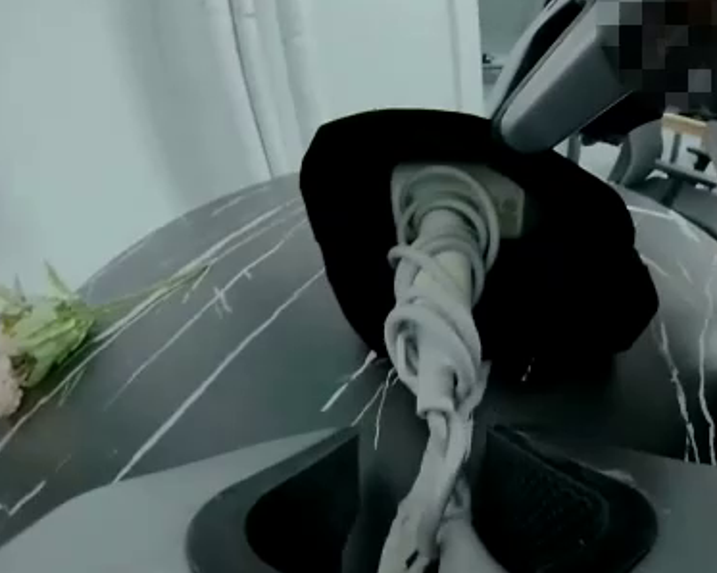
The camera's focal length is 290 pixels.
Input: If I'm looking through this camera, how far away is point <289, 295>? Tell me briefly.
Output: Estimated at 22.5 centimetres.
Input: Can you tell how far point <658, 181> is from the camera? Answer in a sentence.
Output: Its depth is about 95.9 centimetres.
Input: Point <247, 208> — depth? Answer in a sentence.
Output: It's roughly 44.0 centimetres from the lens.
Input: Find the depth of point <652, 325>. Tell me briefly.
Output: Roughly 11.7 centimetres.
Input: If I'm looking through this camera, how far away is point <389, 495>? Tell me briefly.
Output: 9.8 centimetres, roughly.
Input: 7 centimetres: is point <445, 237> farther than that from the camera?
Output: yep
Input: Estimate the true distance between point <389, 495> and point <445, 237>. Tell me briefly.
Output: Best guess: 10.4 centimetres.
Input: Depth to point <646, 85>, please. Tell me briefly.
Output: 6.2 centimetres from the camera.
